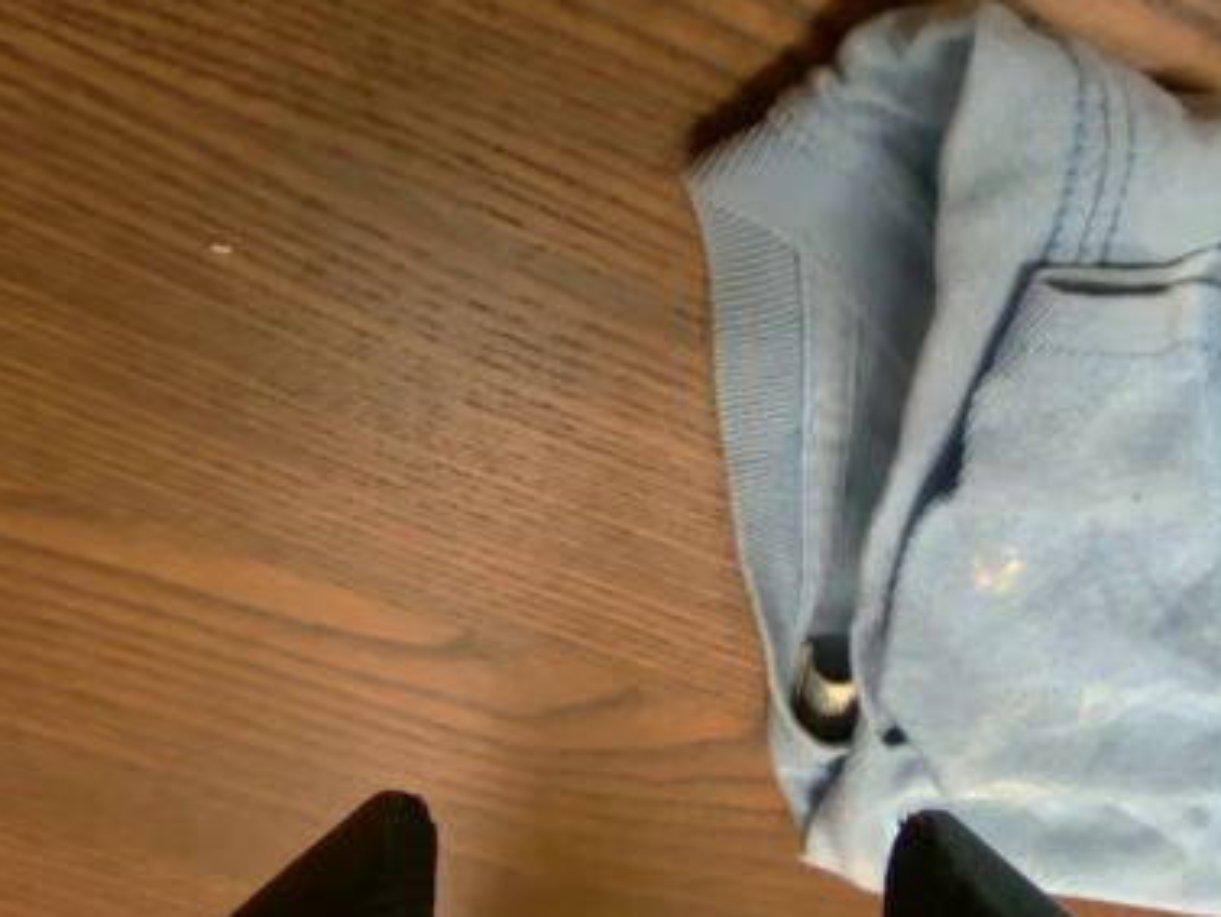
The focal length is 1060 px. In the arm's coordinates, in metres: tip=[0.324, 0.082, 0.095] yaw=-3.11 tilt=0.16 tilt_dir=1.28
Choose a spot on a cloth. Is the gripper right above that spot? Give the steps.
Cloth: at (1216, 429)
Where the gripper would land: (694, 322)
Error right in the image ≈ 0.083 m
Error up in the image ≈ -0.006 m
Image right, in the arm's axes = (cos(yaw), sin(yaw)) = (cos(-3.11), sin(-3.11)) = (-1.000, -0.032)
Image up, in the arm's axes = (-sin(yaw), cos(yaw)) = (0.032, -1.000)
Move = error right × image right + error up × image up = 0.083 × (-1.000, -0.032) + (-0.006) × (0.032, -1.000) = (-0.083, 0.003) m
Target = tip + move = (0.324, 0.082) + (-0.083, 0.003) = (0.241, 0.085) m
Length of the move = √((-0.083)² + 0.003²) = 0.083 m
Lined up (within 0.02 m)? 0.083 ≥ 0.02, so no
